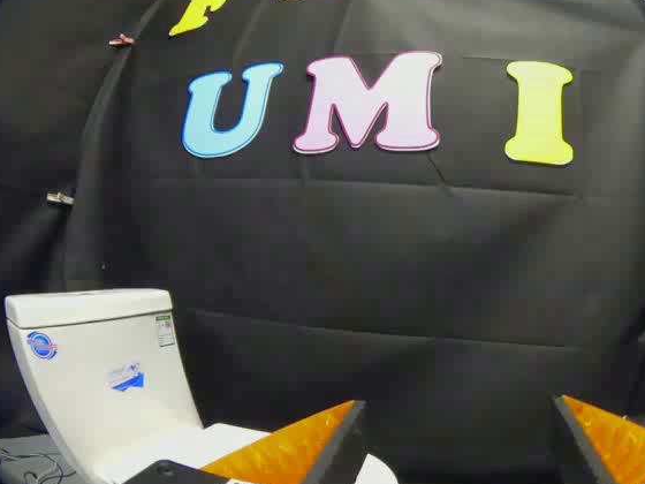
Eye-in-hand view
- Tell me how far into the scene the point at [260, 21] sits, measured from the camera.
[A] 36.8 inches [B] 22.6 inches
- [A] 36.8 inches
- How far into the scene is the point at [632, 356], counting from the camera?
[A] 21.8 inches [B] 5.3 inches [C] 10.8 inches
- [A] 21.8 inches
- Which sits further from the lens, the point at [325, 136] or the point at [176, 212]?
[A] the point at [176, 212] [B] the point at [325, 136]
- [A] the point at [176, 212]
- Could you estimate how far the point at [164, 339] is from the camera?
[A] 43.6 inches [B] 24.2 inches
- [B] 24.2 inches
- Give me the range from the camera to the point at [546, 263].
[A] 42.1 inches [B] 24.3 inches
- [B] 24.3 inches
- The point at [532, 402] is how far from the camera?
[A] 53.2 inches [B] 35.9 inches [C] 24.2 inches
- [C] 24.2 inches
